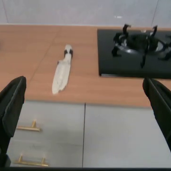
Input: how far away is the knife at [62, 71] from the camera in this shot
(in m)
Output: 0.436 metres or so.
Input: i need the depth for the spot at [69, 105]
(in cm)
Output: The depth is 42.3 centimetres.
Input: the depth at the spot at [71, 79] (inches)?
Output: About 17.1 inches from the camera.
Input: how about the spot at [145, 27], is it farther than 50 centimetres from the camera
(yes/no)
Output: Yes.
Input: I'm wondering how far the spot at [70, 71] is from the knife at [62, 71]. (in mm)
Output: Straight line: 35 millimetres.
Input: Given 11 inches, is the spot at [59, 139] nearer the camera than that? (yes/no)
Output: No.
